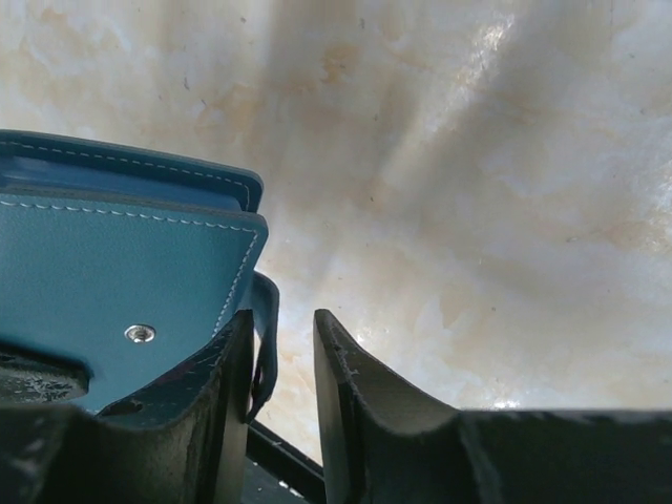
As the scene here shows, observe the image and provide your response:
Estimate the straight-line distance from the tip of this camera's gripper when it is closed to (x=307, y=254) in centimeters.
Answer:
5.7

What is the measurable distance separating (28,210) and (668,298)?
0.578 feet

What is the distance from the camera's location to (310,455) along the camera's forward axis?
10.36 inches

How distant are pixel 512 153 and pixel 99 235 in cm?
12.3

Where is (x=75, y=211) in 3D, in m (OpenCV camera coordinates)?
(-0.056, -0.009, 0.093)

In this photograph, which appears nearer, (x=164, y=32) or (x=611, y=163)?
(x=611, y=163)

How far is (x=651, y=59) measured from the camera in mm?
124

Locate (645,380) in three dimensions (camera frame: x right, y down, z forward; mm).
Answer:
(103, 43, 160)

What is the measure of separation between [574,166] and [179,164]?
0.114 m

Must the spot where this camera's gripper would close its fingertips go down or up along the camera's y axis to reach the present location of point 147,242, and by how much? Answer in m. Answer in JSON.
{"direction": "up", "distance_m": 0.024}

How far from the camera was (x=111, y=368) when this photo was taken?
139 millimetres

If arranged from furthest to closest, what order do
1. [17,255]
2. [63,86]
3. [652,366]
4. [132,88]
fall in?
[63,86] → [132,88] → [652,366] → [17,255]

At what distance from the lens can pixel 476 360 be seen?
7.31 inches

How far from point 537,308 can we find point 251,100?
0.133 metres

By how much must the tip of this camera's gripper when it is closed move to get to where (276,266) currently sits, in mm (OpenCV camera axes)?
(-11, -15, 64)

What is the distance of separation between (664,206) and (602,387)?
0.069 m

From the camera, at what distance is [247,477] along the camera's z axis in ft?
0.997

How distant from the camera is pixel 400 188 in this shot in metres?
0.169

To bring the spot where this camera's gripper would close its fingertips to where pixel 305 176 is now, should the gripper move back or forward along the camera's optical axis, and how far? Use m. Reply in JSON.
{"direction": "forward", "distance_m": 0.037}

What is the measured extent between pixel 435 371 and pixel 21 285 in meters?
0.157

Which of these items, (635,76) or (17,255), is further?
(635,76)

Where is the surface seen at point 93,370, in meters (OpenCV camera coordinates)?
(-0.077, 0.038, 0.138)

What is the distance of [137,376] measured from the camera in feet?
0.473

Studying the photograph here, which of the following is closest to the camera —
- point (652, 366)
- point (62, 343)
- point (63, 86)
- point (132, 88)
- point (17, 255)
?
point (17, 255)

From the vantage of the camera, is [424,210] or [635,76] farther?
[424,210]

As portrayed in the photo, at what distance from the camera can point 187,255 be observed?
0.365ft

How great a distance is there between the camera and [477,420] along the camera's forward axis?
34mm
